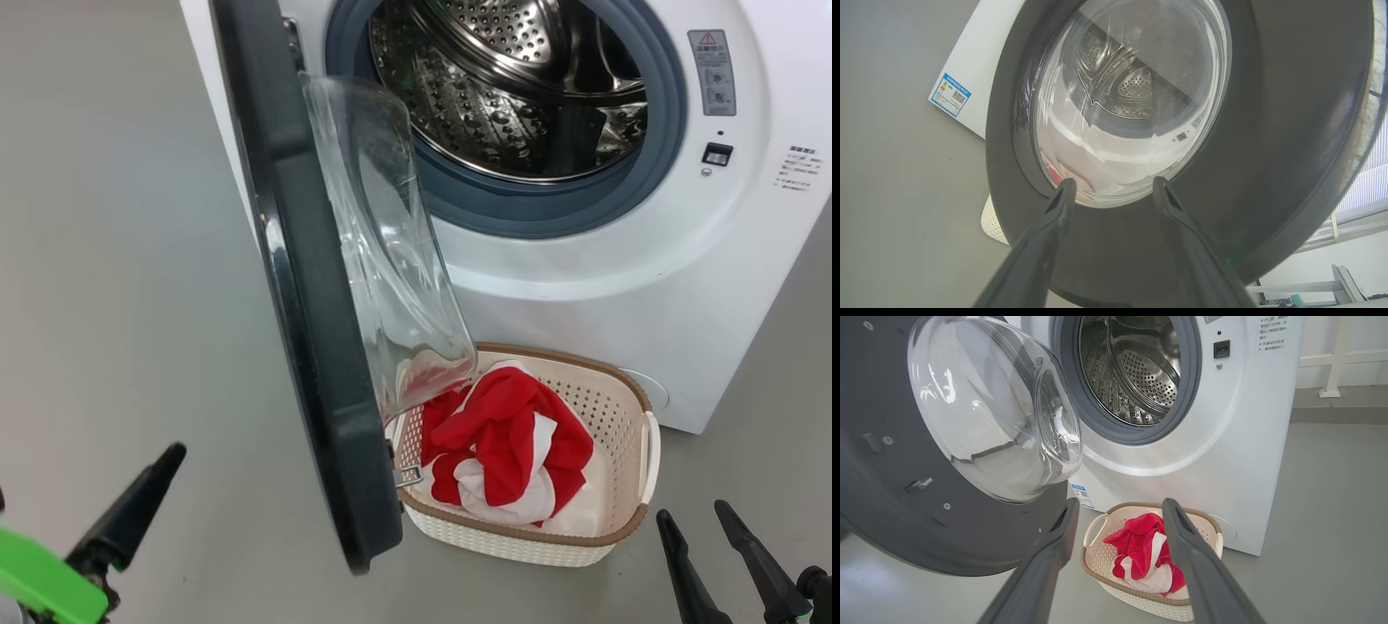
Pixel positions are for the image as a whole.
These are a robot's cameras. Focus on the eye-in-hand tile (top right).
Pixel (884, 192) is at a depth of 0.40m.
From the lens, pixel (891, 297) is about 0.34m away.
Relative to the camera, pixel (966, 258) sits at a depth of 0.46m.
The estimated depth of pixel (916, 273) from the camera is 0.38m.
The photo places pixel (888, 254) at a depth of 0.37m.
